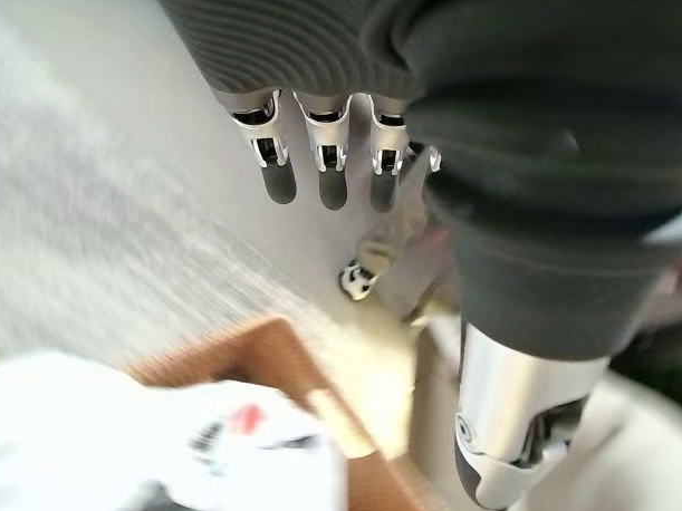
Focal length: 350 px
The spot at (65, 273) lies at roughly 59 centimetres from the camera.
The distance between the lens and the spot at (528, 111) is 5 centimetres.
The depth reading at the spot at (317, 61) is 7 centimetres.
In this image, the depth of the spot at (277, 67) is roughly 8 centimetres.
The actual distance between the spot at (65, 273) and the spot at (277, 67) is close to 67 centimetres.
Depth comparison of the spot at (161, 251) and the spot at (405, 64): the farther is the spot at (161, 251).
